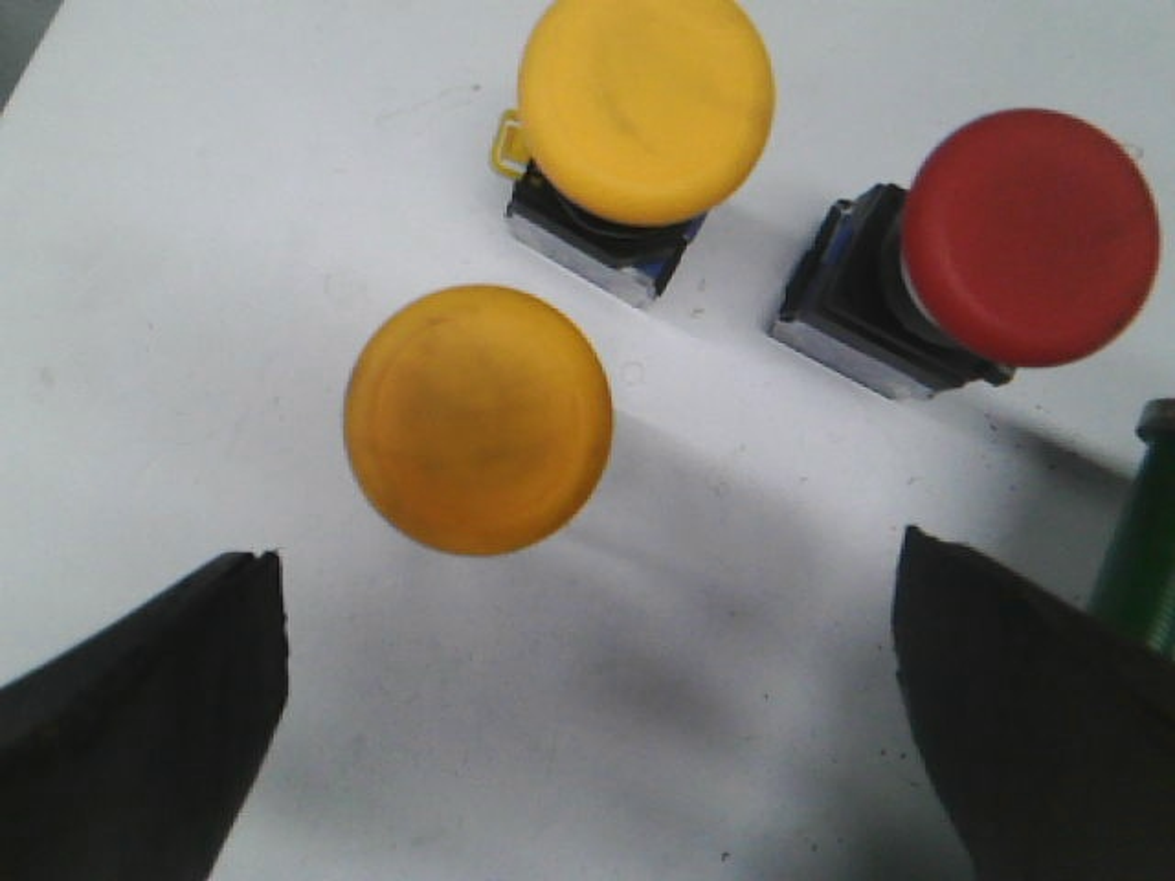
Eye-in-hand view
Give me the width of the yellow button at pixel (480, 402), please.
3.8 centimetres
